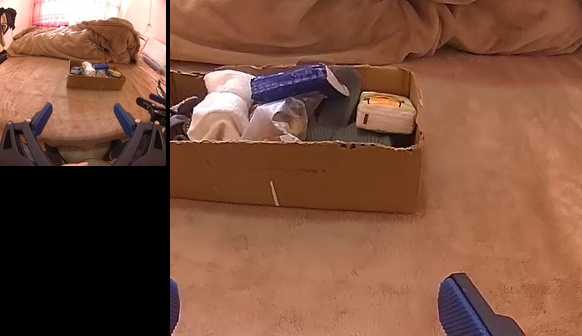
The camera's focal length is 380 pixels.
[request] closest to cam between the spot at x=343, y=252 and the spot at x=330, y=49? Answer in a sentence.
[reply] The spot at x=343, y=252 sits closer.
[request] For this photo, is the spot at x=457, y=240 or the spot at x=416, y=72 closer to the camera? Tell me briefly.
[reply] The spot at x=457, y=240, by the look of it.
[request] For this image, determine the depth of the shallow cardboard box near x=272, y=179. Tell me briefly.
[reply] Depth: 10.8 in.
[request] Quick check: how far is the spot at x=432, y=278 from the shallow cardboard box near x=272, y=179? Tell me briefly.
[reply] Looks like 5.4 in.
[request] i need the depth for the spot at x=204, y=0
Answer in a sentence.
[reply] The camera is 17.7 in from the spot at x=204, y=0.
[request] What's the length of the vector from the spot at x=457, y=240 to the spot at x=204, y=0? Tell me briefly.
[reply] Best guess: 17.6 in.
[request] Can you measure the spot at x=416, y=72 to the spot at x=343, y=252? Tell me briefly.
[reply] Around 11.2 in.
